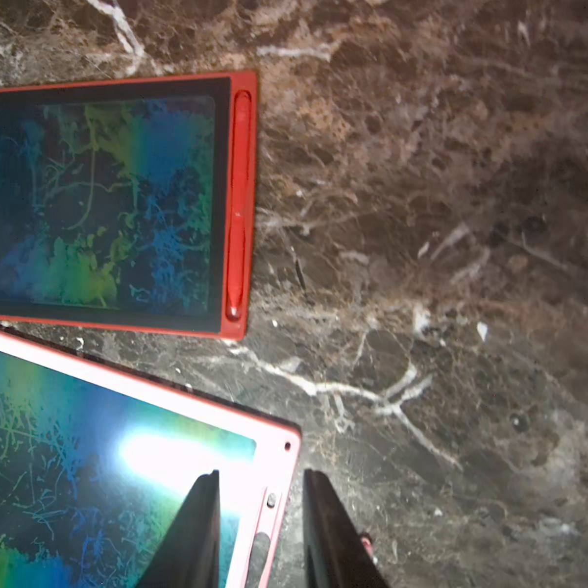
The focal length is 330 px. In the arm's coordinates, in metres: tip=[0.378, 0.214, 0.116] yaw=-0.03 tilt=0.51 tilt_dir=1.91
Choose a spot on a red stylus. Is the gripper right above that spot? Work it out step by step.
Red stylus: pixel (241, 203)
Spot straight below the gripper: (292, 394)
Offset right in the picture: about -0.029 m
Offset up in the picture: about 0.103 m
Picture right, in the arm's axes = (cos(yaw), sin(yaw)) = (cos(-0.03), sin(-0.03)) = (1.000, -0.030)
Picture up, in the arm's axes = (-sin(yaw), cos(yaw)) = (0.030, 1.000)
Move = offset right * picture right + offset up * picture up = -0.029 * (1.000, -0.030) + 0.103 * (0.030, 1.000) = (-0.026, 0.104) m
Target = tip + move = (0.378, 0.214) + (-0.026, 0.104) = (0.352, 0.318) m
Length of the move = sqrt((-0.026)^2 + 0.104^2) = 0.107 m
Lined up (within 0.02 m)? 0.107 >= 0.02, so no
